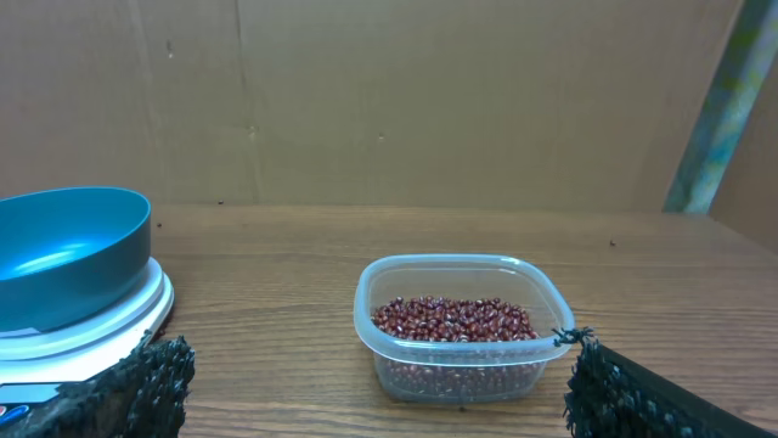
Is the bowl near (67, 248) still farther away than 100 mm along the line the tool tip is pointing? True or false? true
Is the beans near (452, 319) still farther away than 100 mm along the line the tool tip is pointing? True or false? true
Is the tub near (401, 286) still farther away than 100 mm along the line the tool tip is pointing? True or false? true
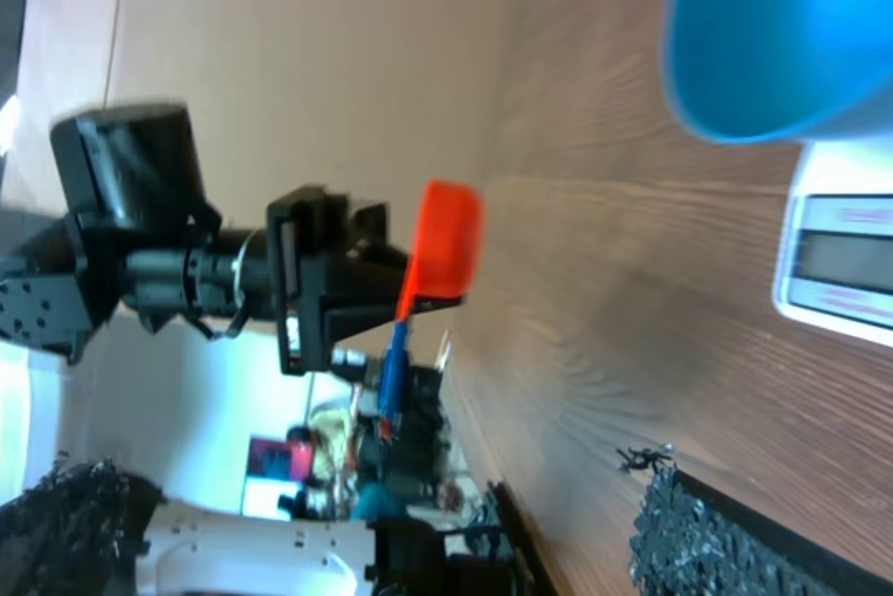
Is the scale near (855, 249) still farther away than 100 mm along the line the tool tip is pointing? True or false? true
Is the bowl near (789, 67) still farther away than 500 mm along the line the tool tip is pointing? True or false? false
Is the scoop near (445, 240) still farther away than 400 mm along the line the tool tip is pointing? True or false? false
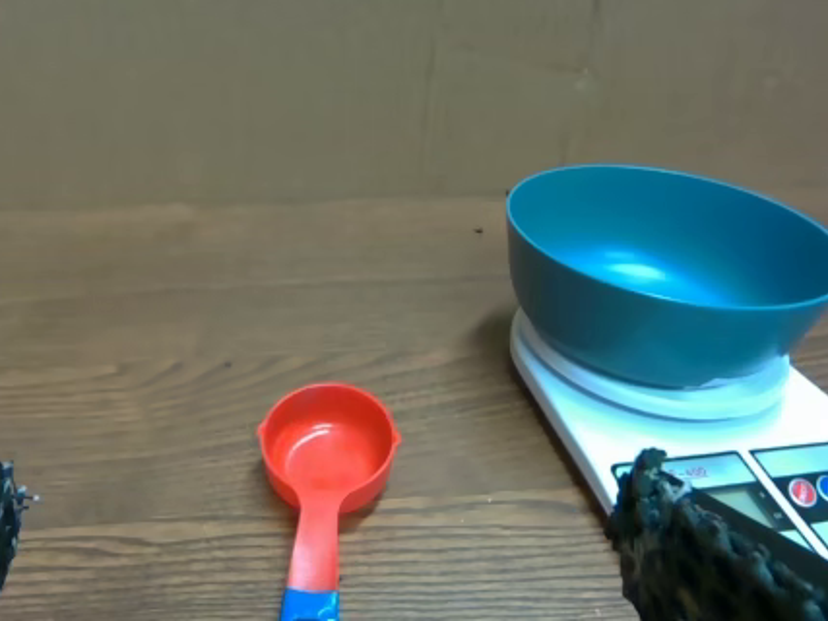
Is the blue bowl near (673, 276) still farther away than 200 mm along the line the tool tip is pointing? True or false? true
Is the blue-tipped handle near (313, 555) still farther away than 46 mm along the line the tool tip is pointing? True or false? true
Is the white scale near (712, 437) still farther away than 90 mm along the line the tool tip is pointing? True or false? true
